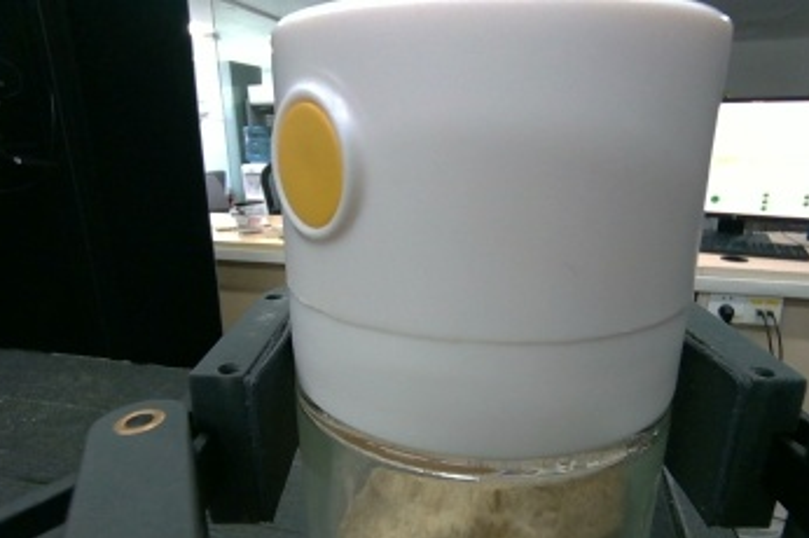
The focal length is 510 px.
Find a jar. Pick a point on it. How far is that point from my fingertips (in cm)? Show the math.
Where the fingertips would meet: pixel (460, 310), depth ~ 11.2 cm
Jar: pixel (499, 235), depth ~ 5.5 cm
Ahead = object depth - fingertip depth = 5.5 - 11.2 = -5.7 cm
Right of the fingertips ~ 0.0 cm
Down from the fingertips ~ -1.1 cm
Distance = sqrt(ahead**2 + right**2 + down**2) = sqrt((-5.7)**2 + 0.0**2 + (-1.1)**2) = 5.8 cm
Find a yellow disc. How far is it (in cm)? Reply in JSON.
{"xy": [309, 164], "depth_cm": 6.0}
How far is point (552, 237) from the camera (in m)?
0.055
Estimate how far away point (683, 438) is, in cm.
8.4
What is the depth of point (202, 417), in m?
0.072
